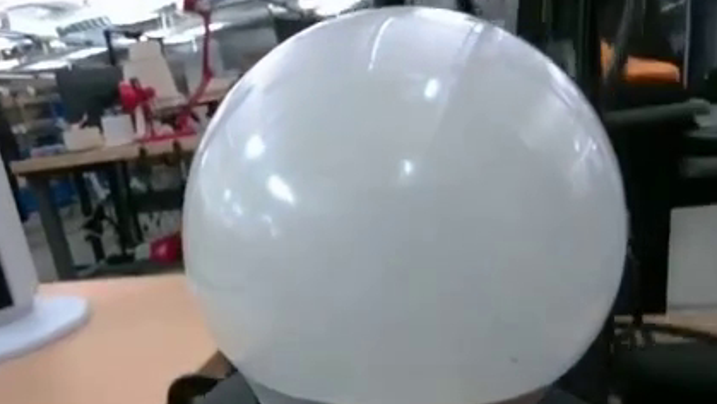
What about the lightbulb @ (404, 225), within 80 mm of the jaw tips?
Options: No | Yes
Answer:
Yes
